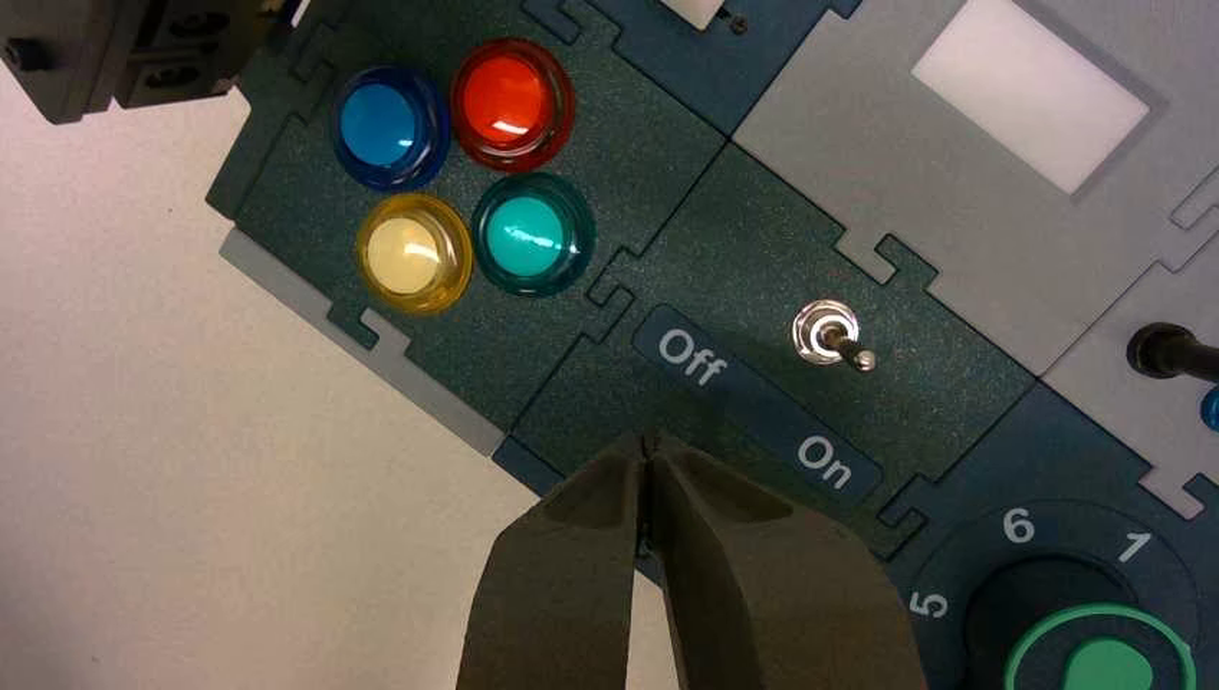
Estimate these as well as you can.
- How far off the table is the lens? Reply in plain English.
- The camera is at 0.252m.
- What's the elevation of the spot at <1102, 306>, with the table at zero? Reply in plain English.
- It's 0.089m up.
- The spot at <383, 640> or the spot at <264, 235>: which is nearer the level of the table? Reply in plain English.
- The spot at <383, 640> is lower.
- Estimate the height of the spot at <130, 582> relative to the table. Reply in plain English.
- It's 0.000m up.
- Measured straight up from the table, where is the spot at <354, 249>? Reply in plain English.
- Its height is 0.087m.
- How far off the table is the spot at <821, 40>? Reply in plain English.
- Its height is 0.087m.
